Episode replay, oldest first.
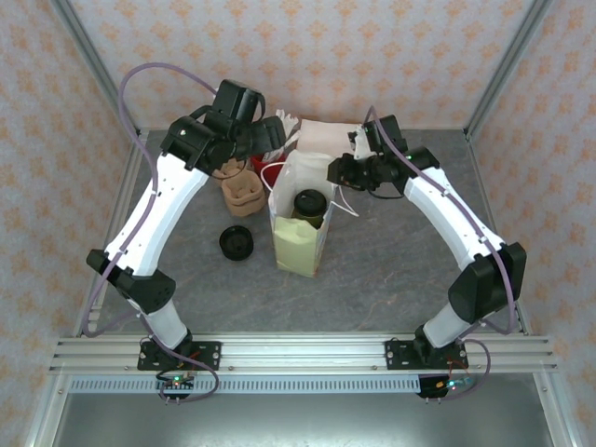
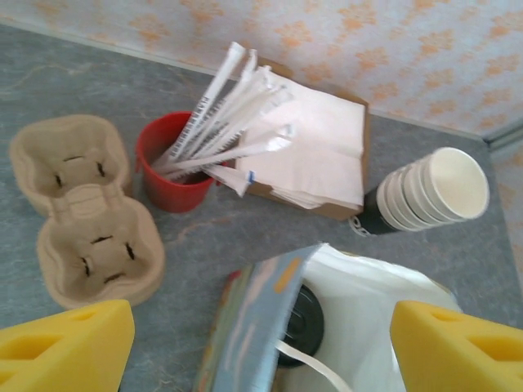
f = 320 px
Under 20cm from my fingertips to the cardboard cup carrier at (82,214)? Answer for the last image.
no

